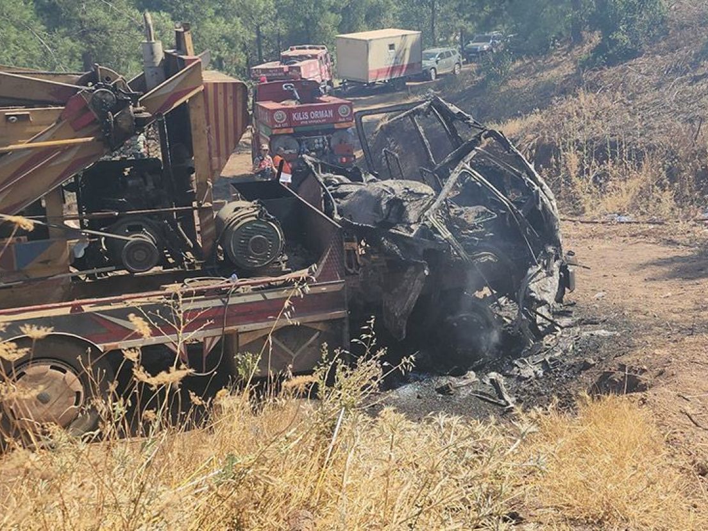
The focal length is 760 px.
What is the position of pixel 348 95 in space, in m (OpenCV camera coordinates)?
(-0.23, -7.10, 31.76)

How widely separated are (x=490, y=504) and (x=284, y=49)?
32.6m

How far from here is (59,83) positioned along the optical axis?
7.10 meters

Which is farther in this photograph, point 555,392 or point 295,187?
point 295,187

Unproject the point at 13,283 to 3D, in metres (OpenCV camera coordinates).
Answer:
(-2.92, 0.15, 6.56)

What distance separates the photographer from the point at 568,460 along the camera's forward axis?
477 centimetres

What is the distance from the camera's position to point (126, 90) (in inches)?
267

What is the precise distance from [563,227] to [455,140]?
193 inches

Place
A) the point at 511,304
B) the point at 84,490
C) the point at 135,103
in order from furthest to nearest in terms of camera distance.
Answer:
the point at 511,304 → the point at 135,103 → the point at 84,490

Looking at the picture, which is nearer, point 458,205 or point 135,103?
point 135,103

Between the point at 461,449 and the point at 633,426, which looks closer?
the point at 461,449

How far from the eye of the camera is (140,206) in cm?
764

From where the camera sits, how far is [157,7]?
27.5 metres

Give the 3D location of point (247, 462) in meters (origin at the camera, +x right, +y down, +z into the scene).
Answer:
(-0.40, 0.75, 2.88)

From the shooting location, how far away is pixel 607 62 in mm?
22559

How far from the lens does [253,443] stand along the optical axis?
354cm

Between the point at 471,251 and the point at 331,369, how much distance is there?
1953 millimetres

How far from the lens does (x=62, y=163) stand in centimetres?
648

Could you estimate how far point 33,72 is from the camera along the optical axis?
25.2ft

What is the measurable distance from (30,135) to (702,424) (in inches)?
230

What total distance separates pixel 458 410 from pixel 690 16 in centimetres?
2054

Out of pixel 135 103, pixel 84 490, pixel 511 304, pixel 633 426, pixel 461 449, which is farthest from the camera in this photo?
pixel 511 304

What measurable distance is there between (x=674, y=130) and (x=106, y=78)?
1249 centimetres
